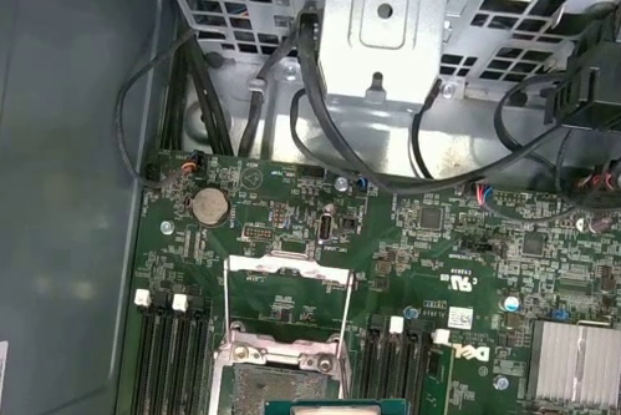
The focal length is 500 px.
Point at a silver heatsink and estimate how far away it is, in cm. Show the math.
Location: (576, 359)
Endpoints: (572, 401), (580, 326)
Span in the image = √((580 - 572)² + (401 - 326)²) = 75 px
Physical span ≈ 4.0 cm
Depth = focal length · physical span / span in the image = 500 · 4.0 / 75 = 26.7 cm
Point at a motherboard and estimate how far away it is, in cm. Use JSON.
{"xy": [289, 282], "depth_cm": 27.5}
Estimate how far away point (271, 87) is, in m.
0.293
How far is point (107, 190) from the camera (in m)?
0.240
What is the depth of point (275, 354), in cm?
26.7
